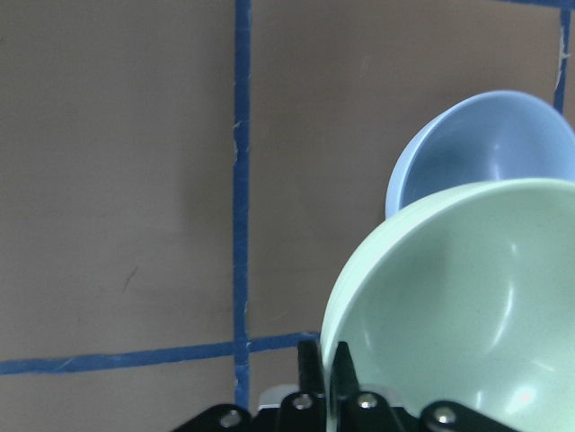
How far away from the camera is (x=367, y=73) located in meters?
0.281

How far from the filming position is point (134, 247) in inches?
10.29

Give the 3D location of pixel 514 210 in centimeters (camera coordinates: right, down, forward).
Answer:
(8.5, -0.3, 15.8)

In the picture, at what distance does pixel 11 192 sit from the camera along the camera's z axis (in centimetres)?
24.1

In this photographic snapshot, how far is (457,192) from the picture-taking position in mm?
154

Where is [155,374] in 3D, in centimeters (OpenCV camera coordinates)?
(-8.8, 10.3, 27.4)

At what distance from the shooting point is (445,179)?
0.948 feet

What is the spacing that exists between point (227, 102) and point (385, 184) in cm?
12.2

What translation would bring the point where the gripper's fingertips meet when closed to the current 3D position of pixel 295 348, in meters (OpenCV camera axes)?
(-0.009, 0.035, 0.135)

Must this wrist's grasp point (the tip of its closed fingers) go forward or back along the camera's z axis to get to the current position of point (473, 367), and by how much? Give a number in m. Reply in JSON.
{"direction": "forward", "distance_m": 0.025}

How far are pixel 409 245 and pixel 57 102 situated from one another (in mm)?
212

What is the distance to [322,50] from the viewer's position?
0.894 ft

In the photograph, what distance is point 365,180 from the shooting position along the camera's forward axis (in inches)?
11.41

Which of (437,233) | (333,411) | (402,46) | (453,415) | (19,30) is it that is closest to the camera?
(453,415)

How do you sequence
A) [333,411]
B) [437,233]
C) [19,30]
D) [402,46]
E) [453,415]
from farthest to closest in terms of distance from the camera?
[402,46] → [19,30] → [437,233] → [333,411] → [453,415]

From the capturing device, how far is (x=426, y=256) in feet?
0.566

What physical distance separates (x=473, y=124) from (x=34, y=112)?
26.6 centimetres

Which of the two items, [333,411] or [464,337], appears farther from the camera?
[464,337]

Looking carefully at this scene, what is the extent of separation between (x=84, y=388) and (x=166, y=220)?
11.9cm

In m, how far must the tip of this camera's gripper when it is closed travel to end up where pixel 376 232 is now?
0.056

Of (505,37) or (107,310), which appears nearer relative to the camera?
(107,310)

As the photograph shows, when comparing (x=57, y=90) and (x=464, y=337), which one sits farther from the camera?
(x=57, y=90)

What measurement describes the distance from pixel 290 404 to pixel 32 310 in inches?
8.26

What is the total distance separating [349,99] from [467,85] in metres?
0.090

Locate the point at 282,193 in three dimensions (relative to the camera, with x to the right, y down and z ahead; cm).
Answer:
(-0.5, -1.6, 27.8)

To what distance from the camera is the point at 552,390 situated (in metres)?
0.173

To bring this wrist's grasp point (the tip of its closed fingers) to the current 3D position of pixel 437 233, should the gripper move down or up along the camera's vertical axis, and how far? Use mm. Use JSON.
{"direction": "up", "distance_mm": 51}
